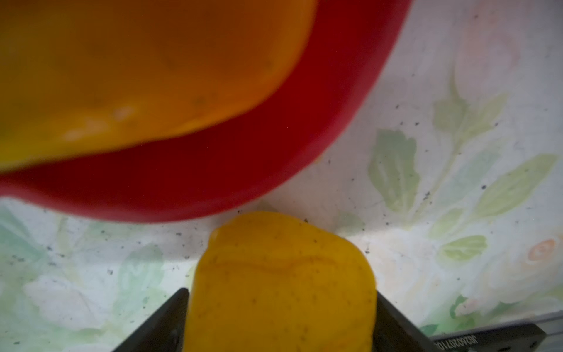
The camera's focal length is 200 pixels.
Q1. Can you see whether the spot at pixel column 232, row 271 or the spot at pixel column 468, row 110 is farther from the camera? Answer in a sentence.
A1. Comparing the spot at pixel column 232, row 271 with the spot at pixel column 468, row 110, the object at greater depth is the spot at pixel column 468, row 110.

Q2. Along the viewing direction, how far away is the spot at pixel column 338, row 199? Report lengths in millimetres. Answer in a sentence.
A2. The scene depth at the spot at pixel column 338, row 199 is 109 millimeters.

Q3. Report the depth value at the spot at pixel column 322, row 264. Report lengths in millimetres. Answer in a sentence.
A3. Measured from the camera, the spot at pixel column 322, row 264 is 68 millimeters away.

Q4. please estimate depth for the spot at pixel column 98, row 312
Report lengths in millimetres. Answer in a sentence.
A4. The spot at pixel column 98, row 312 lies at roughly 119 millimeters from the camera.

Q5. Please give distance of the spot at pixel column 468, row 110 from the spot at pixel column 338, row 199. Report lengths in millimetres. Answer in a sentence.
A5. The segment joining the spot at pixel column 468, row 110 and the spot at pixel column 338, row 199 has a length of 76 millimeters.

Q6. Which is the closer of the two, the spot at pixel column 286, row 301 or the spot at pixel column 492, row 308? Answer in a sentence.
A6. Checking the spot at pixel column 286, row 301 against the spot at pixel column 492, row 308, the one with less depth is the spot at pixel column 286, row 301.

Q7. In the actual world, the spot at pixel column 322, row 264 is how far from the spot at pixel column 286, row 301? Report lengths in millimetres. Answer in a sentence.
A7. As the crow flies, the spot at pixel column 322, row 264 to the spot at pixel column 286, row 301 is 17 millimeters.

